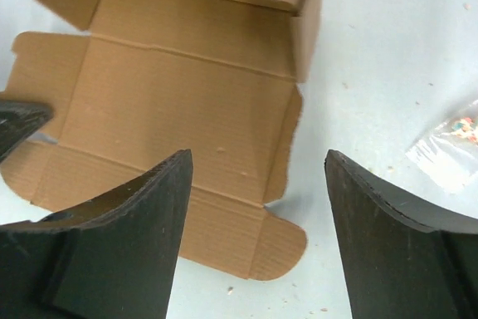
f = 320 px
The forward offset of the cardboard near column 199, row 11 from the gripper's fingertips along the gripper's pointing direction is 6 in.
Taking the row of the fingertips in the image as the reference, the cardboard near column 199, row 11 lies above it.
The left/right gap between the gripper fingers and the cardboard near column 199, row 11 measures 2 in to the left.
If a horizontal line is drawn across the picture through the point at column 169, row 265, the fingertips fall above it.
